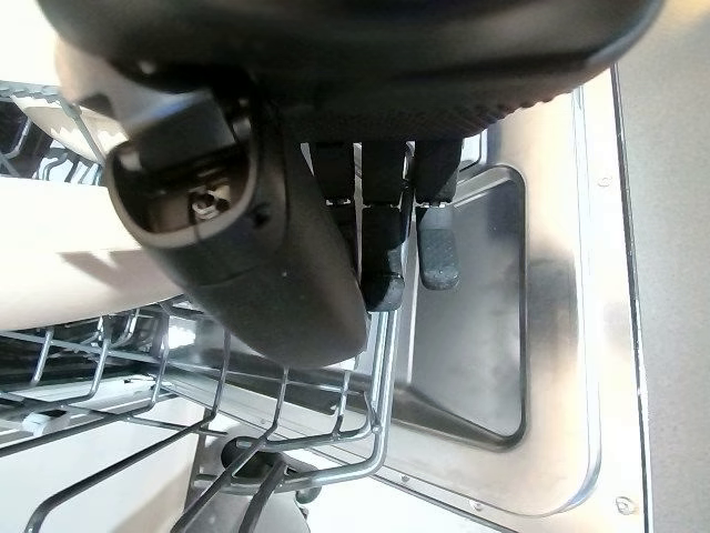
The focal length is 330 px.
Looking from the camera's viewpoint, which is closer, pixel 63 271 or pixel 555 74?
pixel 555 74

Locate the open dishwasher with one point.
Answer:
(499,365)

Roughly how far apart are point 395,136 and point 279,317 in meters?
0.044

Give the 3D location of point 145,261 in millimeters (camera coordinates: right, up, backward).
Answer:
(-91, 7, -147)

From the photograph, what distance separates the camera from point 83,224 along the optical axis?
0.133 meters

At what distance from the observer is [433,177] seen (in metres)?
0.124

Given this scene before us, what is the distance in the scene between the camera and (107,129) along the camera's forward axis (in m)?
0.169

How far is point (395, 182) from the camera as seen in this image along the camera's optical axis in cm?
12.7

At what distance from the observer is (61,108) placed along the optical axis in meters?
0.183

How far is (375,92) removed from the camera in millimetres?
53

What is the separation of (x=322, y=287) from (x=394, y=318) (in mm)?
98

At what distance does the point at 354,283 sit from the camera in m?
0.092

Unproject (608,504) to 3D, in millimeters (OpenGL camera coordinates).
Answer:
(144, -128, -189)

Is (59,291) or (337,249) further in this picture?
(59,291)

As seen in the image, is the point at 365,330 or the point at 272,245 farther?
the point at 365,330

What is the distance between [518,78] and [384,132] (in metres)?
0.024

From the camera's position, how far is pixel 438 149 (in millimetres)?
113

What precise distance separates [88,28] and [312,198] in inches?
1.45
